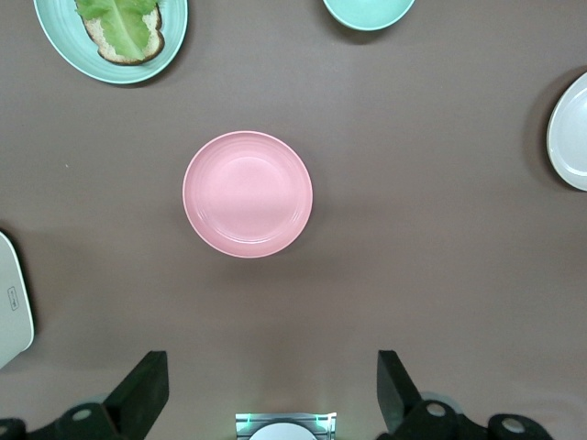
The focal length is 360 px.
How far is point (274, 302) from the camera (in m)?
0.619
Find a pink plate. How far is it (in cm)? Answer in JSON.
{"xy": [247, 193], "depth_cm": 56.6}
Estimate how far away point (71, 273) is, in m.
0.592
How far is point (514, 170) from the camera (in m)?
0.571
